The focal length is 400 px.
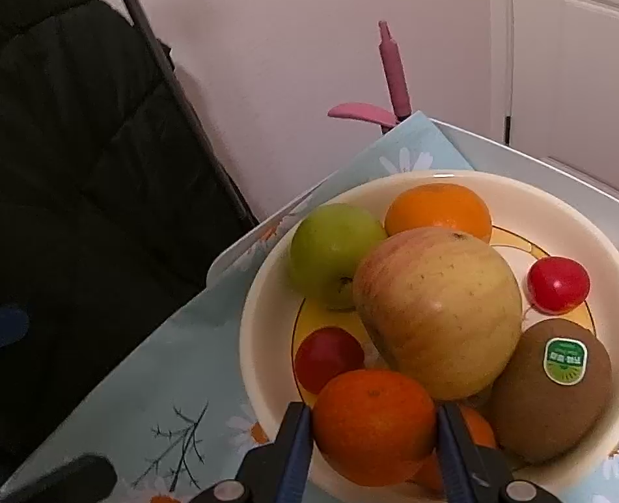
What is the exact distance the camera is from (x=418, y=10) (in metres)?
0.789

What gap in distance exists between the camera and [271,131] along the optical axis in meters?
0.740

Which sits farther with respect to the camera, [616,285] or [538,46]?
[538,46]

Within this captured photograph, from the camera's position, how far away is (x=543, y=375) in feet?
0.416

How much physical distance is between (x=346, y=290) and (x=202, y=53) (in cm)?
55.5

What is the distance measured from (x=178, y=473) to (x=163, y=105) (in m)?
0.427

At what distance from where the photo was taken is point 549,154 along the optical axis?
3.531ft

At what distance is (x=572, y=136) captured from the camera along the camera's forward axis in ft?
3.162

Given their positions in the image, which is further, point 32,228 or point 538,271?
point 32,228

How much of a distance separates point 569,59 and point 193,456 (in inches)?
45.94

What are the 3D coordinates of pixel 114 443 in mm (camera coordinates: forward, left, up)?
(206, 126, -111)

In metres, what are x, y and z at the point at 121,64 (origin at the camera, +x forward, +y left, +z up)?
(0.408, 0.232, 0.231)

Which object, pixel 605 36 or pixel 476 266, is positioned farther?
pixel 605 36

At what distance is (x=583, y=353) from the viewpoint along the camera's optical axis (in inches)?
4.96

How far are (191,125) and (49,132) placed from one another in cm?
17.0

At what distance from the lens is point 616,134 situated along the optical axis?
826 millimetres

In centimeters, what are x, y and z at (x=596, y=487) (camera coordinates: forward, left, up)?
(11.9, -12.5, -10.2)

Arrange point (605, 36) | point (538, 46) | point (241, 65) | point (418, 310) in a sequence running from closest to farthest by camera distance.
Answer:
1. point (418, 310)
2. point (241, 65)
3. point (605, 36)
4. point (538, 46)

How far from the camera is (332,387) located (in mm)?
113

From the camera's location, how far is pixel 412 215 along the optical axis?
0.651ft

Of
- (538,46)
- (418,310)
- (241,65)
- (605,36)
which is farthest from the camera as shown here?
(538,46)

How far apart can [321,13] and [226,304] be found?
2.144ft
